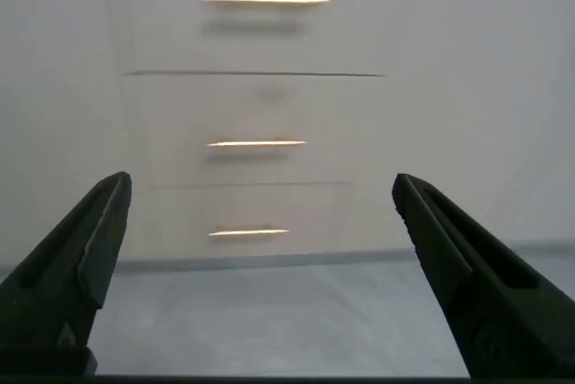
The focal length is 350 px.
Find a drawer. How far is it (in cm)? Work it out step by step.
Position in the image: (182, 35)
Edges: (111, 36), (397, 36)
Size in the image = 397 − 111 = 286 px
Real size ≈ 44.7 cm
Depth = focal length × real size / size in the image = 350 × 44.7 / 286 = 54.7 cm
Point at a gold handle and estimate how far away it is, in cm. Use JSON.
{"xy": [267, 229], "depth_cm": 82.1}
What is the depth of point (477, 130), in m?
0.714
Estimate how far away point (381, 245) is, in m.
0.946
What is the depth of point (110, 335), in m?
0.750
